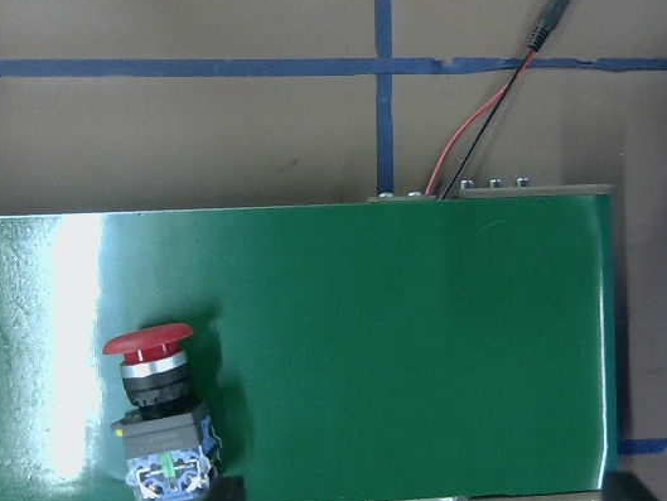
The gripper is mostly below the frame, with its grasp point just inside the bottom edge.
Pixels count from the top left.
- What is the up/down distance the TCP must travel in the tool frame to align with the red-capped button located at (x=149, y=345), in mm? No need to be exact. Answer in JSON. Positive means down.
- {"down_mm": -16}
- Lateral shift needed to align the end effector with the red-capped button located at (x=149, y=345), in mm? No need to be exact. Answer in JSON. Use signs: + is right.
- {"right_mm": -118}
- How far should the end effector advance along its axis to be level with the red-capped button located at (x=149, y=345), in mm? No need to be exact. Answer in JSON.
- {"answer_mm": 114}
